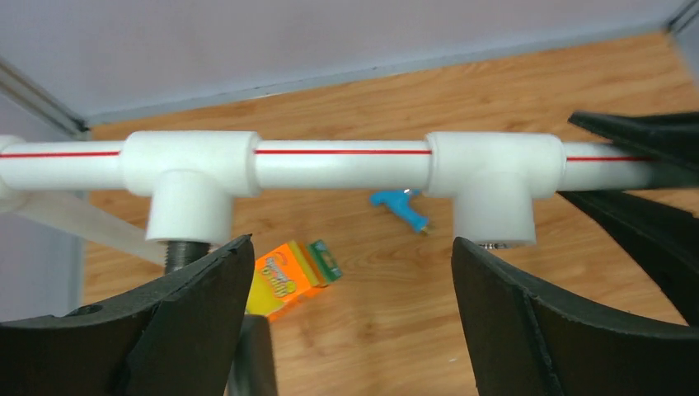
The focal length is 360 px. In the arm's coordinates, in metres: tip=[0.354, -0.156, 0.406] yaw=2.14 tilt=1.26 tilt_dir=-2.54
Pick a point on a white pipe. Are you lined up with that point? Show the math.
White pipe: pixel (297, 164)
Going straight down, the gripper lands at: (373, 310)
Offset right in the image ≈ -0.028 m
Offset up in the image ≈ 0.040 m
Image right, in the arm's axes = (cos(yaw), sin(yaw)) = (cos(2.14), sin(2.14)) = (-0.539, 0.842)
Image up, in the arm's axes = (-sin(yaw), cos(yaw)) = (-0.842, -0.539)
Move = offset right × image right + offset up × image up = -0.028 × (-0.539, 0.842) + 0.040 × (-0.842, -0.539) = (-0.019, -0.045) m
Goal = tip + move = (0.354, -0.156) + (-0.019, -0.045) = (0.335, -0.201) m
Distance to move = √((-0.019)² + (-0.045)²) = 0.049 m
Lined up (within 0.02 m)? 0.049 ≥ 0.02, so no
